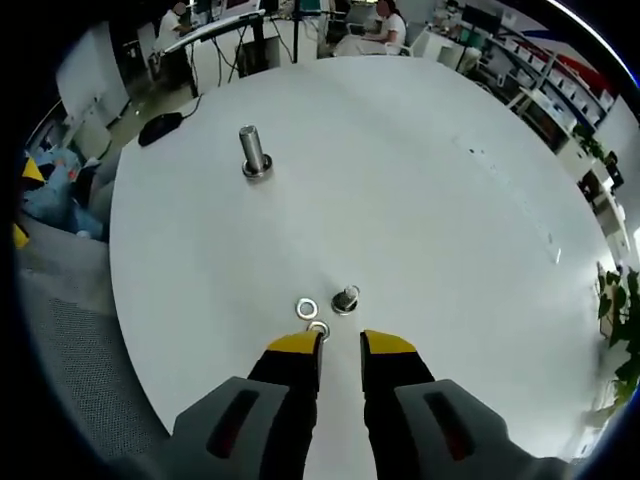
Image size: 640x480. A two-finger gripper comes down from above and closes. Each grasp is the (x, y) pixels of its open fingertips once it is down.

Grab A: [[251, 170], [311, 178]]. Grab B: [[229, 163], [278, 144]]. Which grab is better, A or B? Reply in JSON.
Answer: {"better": "B", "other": "misses"}

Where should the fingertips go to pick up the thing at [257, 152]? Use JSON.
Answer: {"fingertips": [[230, 150], [278, 155]]}

